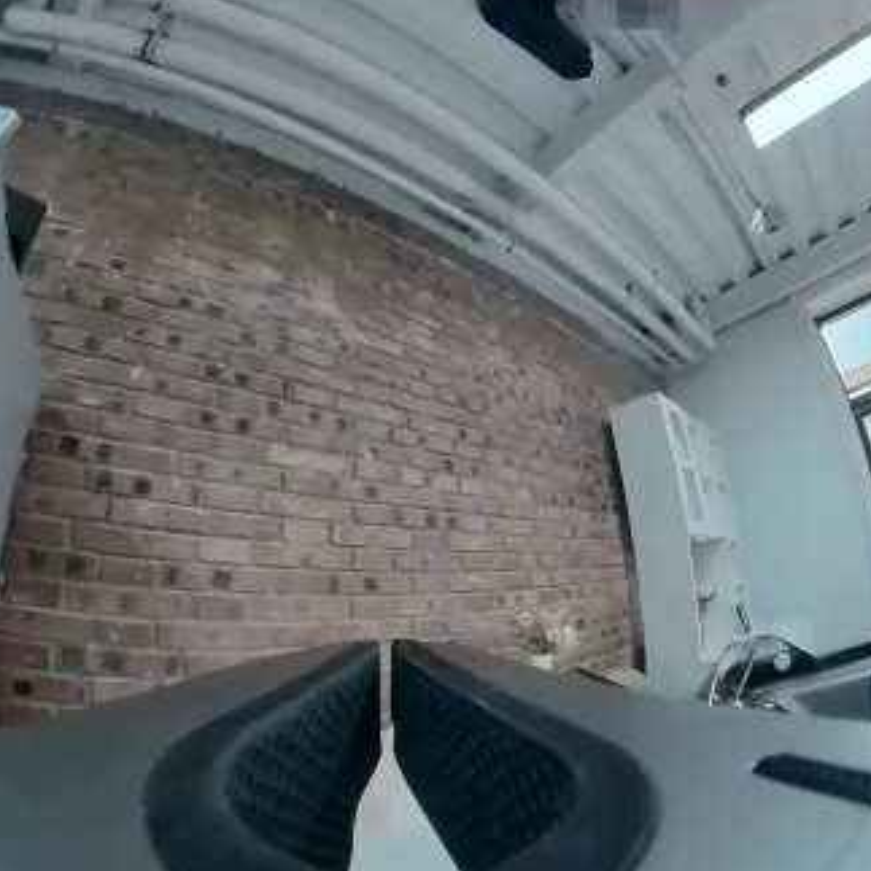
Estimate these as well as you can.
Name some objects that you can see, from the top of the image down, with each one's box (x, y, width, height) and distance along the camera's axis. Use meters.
white cabinet: [612, 394, 138, 302], 1.670 m
potted plant: [520, 615, 57, 56], 1.014 m

